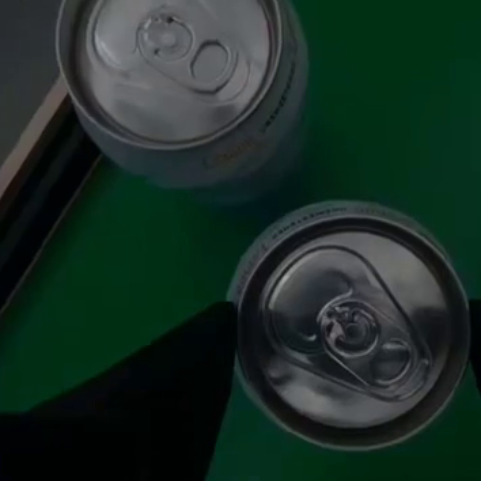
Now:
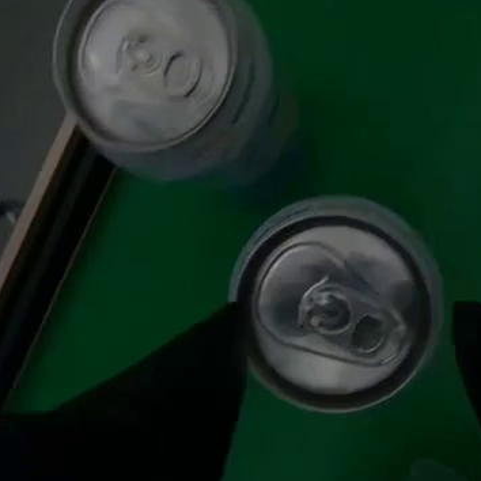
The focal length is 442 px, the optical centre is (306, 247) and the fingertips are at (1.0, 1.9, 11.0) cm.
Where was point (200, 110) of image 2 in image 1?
[230, 110]
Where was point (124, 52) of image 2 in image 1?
[145, 30]
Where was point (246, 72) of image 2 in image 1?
[287, 73]
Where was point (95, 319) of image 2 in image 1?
[53, 333]
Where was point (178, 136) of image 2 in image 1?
[199, 137]
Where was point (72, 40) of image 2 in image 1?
[82, 6]
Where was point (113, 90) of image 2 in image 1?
[124, 74]
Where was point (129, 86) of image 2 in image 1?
[146, 72]
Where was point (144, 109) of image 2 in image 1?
[160, 101]
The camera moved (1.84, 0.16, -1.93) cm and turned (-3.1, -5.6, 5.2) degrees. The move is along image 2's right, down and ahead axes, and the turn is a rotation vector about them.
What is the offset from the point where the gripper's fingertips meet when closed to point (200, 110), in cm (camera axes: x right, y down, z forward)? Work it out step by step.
Same point in image 1: (230, 110)
Lens distortion: small
Without the rotation = (230, 110) rotated by (3.1, 5.6, -5.2) degrees = (260, 91)
Parallax in x = 260 - 200 = 60 px
Pixels from centre = 260 - 306 = -46 px
Depth = (focal length * move right - pixels from centre * move ahead) / parallax = (442 * 1.84 - (-46) * (-1.93)) / 60 = (813.28 - 88.78) / 60 = 724.5 / 60 = 12.1 cm
Right of the camera = (x - centre x) * depth / focal length = (200 - 306) * 12.1 / 442 = -2.9 cm
Down from the camera = (y - centre y) * depth / focal length = (110 - 247) * 12.1 / 442 = -3.8 cm
From the fingertips = (right, down, depth) - fingertips = (-2.9, -3.8, 12.1) - (1.0, 1.9, 11.0) = (-3.9, -5.7, 1.1) cm
Would the fingertips close on that exact spot? no
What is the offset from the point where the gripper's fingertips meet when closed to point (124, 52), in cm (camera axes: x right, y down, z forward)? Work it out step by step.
Same point in image 1: (145, 30)
Lens distortion: small
Without the rotation = (145, 30) rotated by (3.1, 5.6, -5.2) degrees = (169, 21)
Parallax in x = 169 - 124 = 45 px
Pixels from centre = 169 - 306 = -137 px
Depth = (focal length * move right - pixels from centre * move ahead) / parallax = (442 * 1.84 - (-137) * (-1.93)) / 45 = (813.28 - 264.41) / 45 = 548.87 / 45 = 12.2 cm
Right of the camera = (x - centre x) * depth / focal length = (124 - 306) * 12.2 / 442 = -5.0 cm
Down from the camera = (y - centre y) * depth / focal length = (52 - 247) * 12.2 / 442 = -5.4 cm
From the fingertips = (right, down, depth) - fingertips = (-5.0, -5.4, 12.2) - (1.0, 1.9, 11.0) = (-6.0, -7.3, 1.2) cm
Would the fingertips close on that exact spot? no
